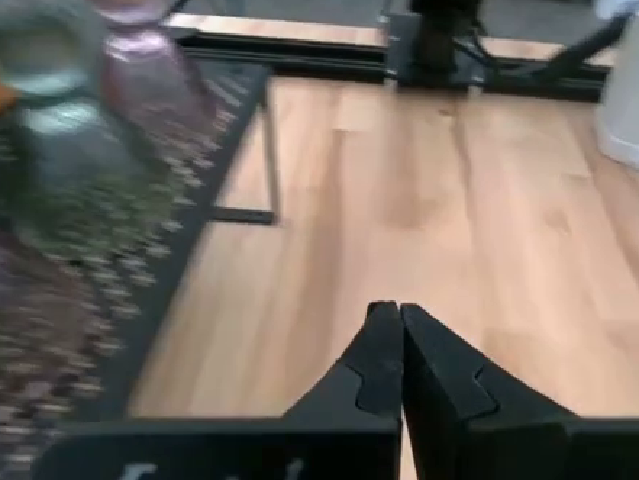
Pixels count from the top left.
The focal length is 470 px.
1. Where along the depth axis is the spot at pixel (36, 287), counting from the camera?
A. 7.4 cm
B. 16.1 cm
B
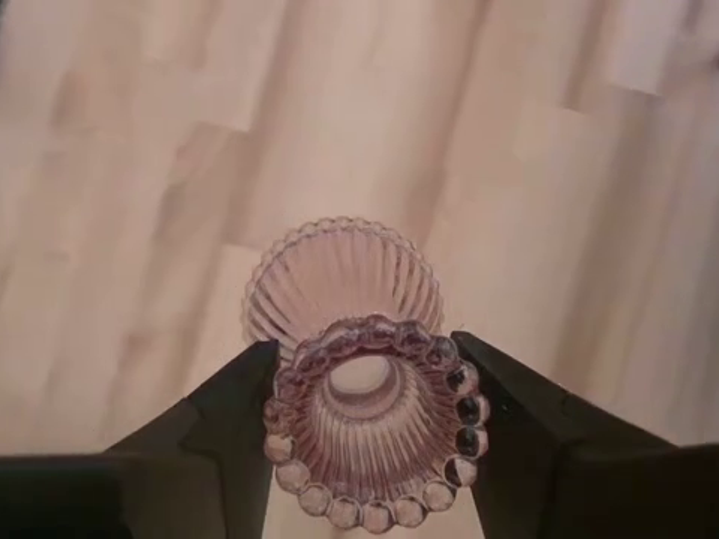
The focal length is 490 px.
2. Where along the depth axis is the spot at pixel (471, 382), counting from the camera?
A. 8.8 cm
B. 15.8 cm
A
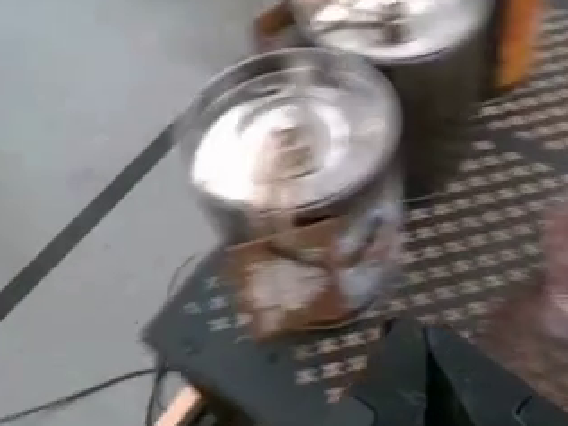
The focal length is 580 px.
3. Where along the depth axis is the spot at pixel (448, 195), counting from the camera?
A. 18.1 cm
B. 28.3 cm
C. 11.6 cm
B
